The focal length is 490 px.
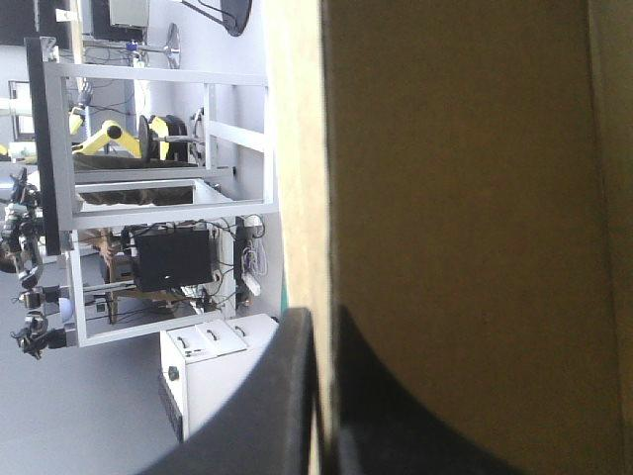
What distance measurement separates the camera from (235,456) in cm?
6.2

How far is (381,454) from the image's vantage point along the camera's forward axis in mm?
62

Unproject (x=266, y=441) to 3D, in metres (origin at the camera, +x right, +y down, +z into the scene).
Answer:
(-0.006, 0.030, 0.066)

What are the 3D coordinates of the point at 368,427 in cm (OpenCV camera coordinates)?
(0.8, 3.0, 6.9)

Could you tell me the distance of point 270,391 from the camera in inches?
3.16

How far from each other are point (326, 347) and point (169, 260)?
2720mm

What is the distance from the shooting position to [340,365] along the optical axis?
0.088m

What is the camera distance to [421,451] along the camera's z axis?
0.062 metres

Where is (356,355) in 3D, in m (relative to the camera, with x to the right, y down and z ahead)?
(0.008, 0.026, 0.091)

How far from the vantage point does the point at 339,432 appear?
6.9 centimetres

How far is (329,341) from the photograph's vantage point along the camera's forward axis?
9.6cm

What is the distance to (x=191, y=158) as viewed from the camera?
3.386 m

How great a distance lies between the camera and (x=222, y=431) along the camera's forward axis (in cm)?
6.9
